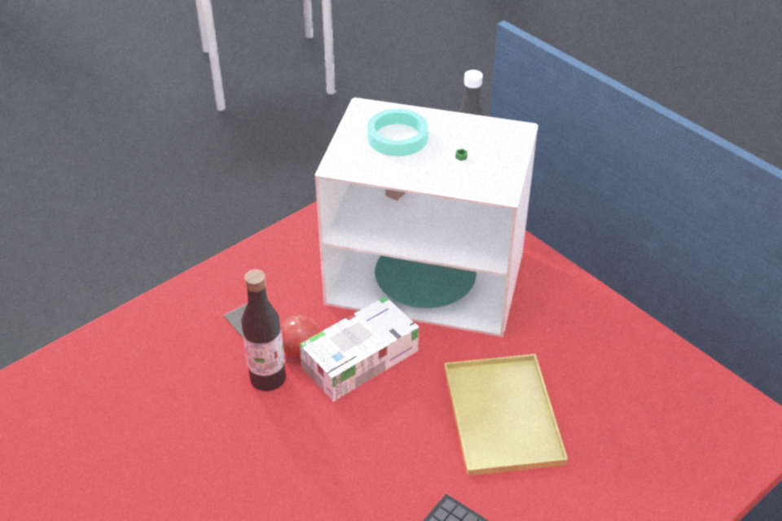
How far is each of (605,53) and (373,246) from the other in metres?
2.273

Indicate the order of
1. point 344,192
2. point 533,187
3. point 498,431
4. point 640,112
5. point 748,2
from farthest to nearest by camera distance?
point 748,2 > point 533,187 > point 640,112 > point 344,192 > point 498,431

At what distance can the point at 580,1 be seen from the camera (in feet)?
12.947

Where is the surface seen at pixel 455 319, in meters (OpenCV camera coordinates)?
(0.112, 0.102, 1.749)

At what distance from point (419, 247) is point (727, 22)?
2.629 meters

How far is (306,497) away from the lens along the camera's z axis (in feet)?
4.901

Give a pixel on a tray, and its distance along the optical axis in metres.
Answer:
[503,415], 1.600 metres

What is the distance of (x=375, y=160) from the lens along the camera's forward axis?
161.1 cm

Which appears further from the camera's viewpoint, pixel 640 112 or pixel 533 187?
pixel 533 187

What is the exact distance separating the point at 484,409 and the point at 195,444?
0.456 metres

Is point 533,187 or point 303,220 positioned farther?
point 533,187

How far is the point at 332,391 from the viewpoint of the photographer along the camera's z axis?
1609mm

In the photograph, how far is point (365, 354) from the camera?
1618 millimetres

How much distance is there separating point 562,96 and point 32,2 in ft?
8.758

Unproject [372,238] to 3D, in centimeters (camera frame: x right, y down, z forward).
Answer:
(-3.1, -3.7, 168.9)

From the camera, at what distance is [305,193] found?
3.093m

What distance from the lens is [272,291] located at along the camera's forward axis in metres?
1.806

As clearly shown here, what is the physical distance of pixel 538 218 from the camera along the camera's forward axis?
2287 mm
